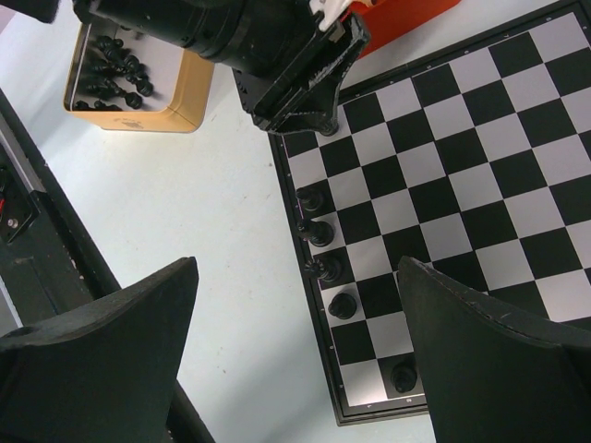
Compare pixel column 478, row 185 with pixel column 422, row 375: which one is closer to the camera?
Pixel column 422, row 375

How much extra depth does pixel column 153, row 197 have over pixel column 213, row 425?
7.3 cm

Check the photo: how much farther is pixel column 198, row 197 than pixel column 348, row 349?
10.6 cm

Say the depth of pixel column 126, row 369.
8.9 cm

